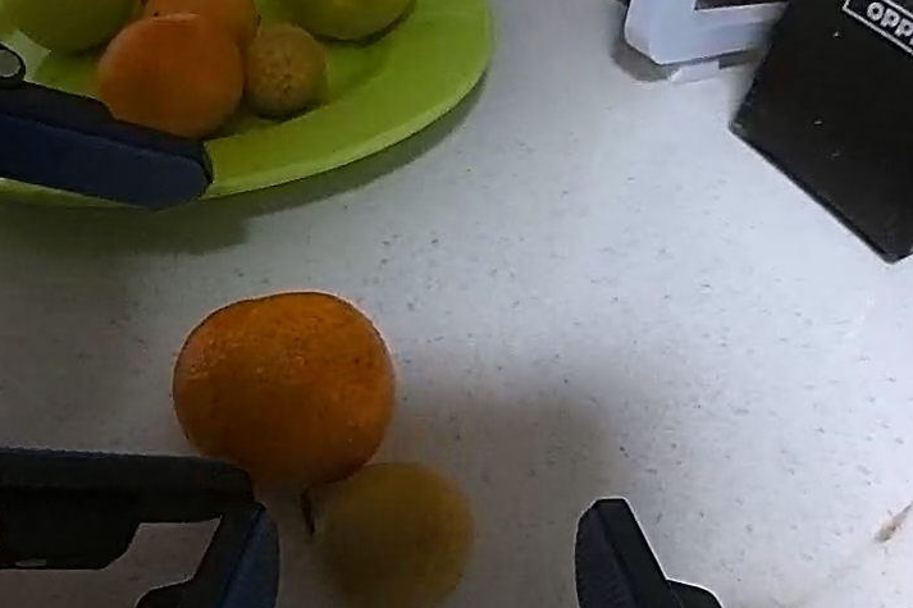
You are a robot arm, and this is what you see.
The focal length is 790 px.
[request] Check whether the width of the small fruit is under 0.6 inches. (Y/N)
[reply] N.
[request] Which of the two, the green plate or the small fruit, is further from the camera?
[reply] The green plate.
[request] please estimate depth for the orange
I need it in inches.
[reply] Approximately 5.2 inches.
